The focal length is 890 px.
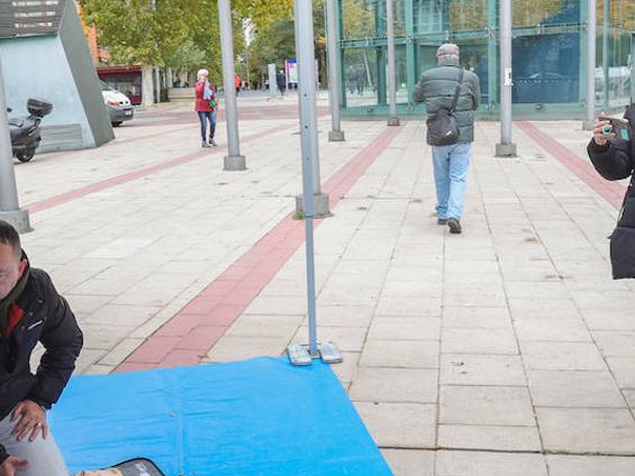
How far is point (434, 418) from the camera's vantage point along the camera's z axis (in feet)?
14.8

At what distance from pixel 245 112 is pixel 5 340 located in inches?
1410

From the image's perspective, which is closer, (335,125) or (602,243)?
(602,243)

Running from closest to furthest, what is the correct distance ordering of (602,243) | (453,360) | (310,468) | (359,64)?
(310,468) < (453,360) < (602,243) < (359,64)

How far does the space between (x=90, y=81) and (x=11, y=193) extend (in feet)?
40.9

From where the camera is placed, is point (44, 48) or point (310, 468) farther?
point (44, 48)

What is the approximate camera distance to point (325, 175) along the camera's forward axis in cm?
1456

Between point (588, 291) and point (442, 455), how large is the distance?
3250 millimetres

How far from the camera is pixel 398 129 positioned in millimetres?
23434

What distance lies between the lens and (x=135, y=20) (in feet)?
130

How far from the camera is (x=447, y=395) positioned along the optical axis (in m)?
4.83

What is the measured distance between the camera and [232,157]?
15.8 m

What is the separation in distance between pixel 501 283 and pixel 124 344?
312 cm

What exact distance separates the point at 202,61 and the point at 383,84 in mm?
25776

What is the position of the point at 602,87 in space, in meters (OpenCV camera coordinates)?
(7.66, -4.04, 25.70)

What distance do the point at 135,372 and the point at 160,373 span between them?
18 cm

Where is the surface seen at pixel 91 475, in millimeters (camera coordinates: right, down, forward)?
(-855, 901, 3252)

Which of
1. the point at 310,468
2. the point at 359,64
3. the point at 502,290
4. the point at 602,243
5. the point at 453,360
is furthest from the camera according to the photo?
the point at 359,64

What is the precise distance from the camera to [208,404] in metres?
4.58

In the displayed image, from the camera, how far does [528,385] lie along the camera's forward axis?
16.3 feet

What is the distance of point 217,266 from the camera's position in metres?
8.19

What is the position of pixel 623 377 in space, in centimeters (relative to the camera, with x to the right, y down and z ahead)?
(165, 77, 503)
